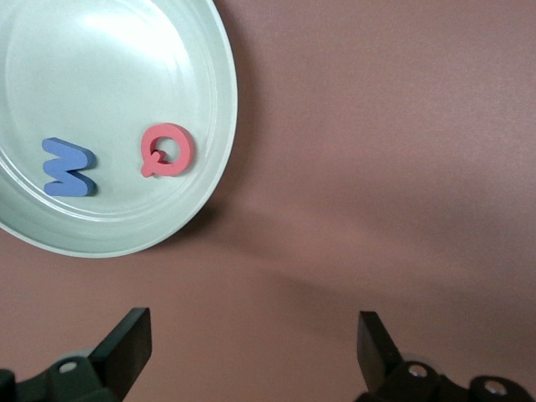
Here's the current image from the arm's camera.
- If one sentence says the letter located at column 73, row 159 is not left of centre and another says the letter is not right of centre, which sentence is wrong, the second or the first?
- the first
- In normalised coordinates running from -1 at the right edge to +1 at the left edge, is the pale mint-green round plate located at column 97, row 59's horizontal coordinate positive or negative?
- positive
